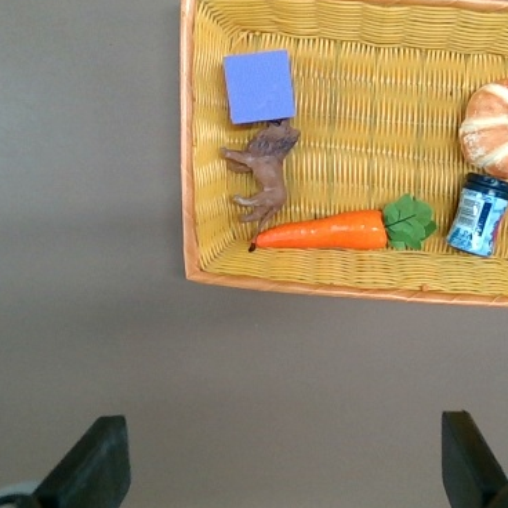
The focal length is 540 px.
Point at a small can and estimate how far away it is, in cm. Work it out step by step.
Pixel: (486, 196)
Edge pixels: (468, 251), (491, 177)
Size in the image = √((491 - 468)² + (251 - 177)²) = 77 px
True size ≈ 7.7 cm
Distance = focal length · true size / size in the image = 540 · 7.7 / 77 = 54.0 cm
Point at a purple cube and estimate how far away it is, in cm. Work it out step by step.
Pixel: (258, 76)
Edge pixels: (255, 52), (263, 121)
Size in the image = √((263 - 255)² + (121 - 52)²) = 69 px
True size ≈ 6.2 cm
Distance = focal length · true size / size in the image = 540 · 6.2 / 69 = 48.5 cm
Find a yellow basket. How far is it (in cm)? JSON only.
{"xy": [388, 62], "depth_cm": 54.7}
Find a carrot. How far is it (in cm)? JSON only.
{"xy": [403, 224], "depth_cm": 54.2}
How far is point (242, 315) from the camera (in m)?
0.588
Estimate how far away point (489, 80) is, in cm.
54.8
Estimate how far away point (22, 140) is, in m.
0.565
